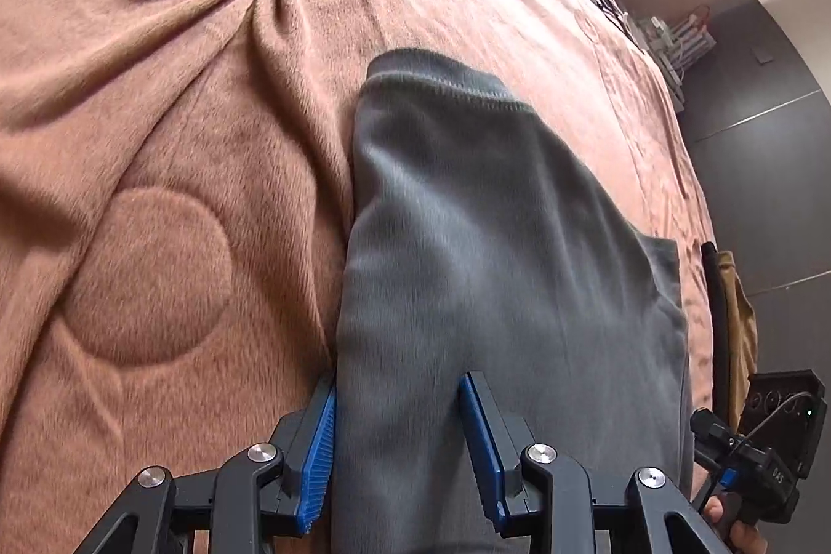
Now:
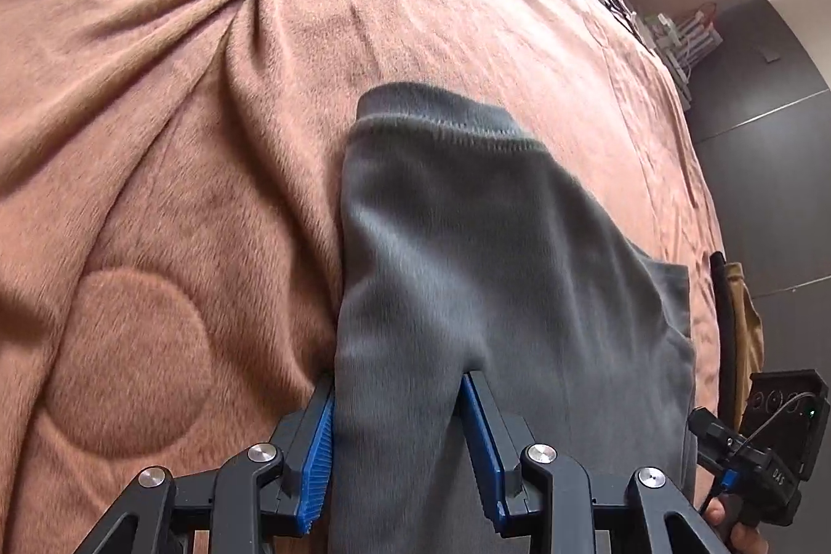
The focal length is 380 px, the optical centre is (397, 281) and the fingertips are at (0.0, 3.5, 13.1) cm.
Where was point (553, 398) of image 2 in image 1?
[552, 339]
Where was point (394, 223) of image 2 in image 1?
[401, 159]
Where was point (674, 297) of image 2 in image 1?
[664, 268]
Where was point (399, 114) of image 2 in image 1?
[404, 72]
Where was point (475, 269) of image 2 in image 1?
[473, 206]
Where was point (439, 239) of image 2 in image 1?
[441, 176]
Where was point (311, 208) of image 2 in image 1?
[328, 145]
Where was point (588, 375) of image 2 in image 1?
[583, 322]
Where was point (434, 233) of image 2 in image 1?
[436, 171]
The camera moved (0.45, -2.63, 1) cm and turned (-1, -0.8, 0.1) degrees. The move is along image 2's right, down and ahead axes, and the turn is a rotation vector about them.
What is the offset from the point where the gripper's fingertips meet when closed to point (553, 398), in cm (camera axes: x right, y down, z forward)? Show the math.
In image 1: (552, 339)
Lens distortion: too large to triangulate
Estimated depth ≈ 13.5 cm
Right of the camera ≈ 6.1 cm
Down from the camera ≈ 4.6 cm
From the fingertips = (right, down, depth) - fingertips = (6.1, 4.6, 13.5) - (0.0, 3.5, 13.1) = (6.1, 1.1, 0.4) cm
If I closed now, would that point be between the fingertips? no
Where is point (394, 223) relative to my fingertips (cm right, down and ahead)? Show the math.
In image 1: (401, 159)
Lens distortion: small
Without the rotation = (401, 159) rotated by (1, 0.8, -0.1) degrees = (406, 152)
Disparity in y = 152 - 223 = -71 px
Pixels from centre = 152 - 281 = -129 px
Depth = (focal length × move down - pixels from centre × move ahead) / disparity = (380 × (-2.63) - (-129) × 1) / (-71) = (-999.4 - (-129)) / (-71) = -870.4 / (-71) = 12.3 cm
Right of the camera = (x - centre x) × depth / focal length = (394 - 397) × 12.3 / 380 = -0.1 cm
Down from the camera = (y - centre y) × depth / focal length = (223 - 281) × 12.3 / 380 = -1.9 cm
From the fingertips = (right, down, depth) - fingertips = (-0.1, -1.9, 12.3) - (0.0, 3.5, 13.1) = (-0.1, -5.4, -0.8) cm
If I closed now, would that point be between the fingertips? no
